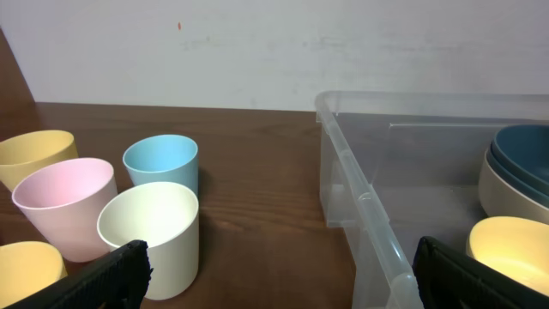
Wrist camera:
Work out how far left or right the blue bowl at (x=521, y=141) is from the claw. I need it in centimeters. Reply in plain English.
In the left-right direction, the blue bowl at (x=521, y=141) is displaced from the claw by 30.8 centimeters right.

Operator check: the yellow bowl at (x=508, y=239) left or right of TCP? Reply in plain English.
The lateral correction needed for the yellow bowl at (x=508, y=239) is to the right.

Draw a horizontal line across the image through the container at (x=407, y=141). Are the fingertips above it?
No.

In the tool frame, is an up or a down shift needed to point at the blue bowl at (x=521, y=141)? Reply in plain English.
In gripper coordinates, the vertical direction toward the blue bowl at (x=521, y=141) is down.

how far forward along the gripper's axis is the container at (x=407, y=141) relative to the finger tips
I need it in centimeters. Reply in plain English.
Along where the gripper points, the separation between its tips and the container at (x=407, y=141) is 25.1 centimeters.

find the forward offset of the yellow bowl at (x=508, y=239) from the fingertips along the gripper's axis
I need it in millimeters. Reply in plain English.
Projected onto the approach axis, the distance from the fingertips to the yellow bowl at (x=508, y=239) comes to 120 millimeters.

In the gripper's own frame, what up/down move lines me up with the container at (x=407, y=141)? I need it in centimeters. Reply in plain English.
The TCP, moving up or down in the tool frame to center on the container at (x=407, y=141), needs to go 6.6 centimeters down.

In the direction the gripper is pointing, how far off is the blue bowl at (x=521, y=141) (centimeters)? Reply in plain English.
Along the gripper's pointing direction, the blue bowl at (x=521, y=141) lies ahead of the fingertips by 24.9 centimeters.

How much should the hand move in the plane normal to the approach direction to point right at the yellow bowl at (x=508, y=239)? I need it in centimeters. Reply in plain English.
In the end effector's frame, pointing the fingers straight at the yellow bowl at (x=508, y=239) calls for a shift of 21.0 centimeters right and 10.6 centimeters down.

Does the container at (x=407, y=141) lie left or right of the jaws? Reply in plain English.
Horizontally, the container at (x=407, y=141) is offset from the gripper to the right.

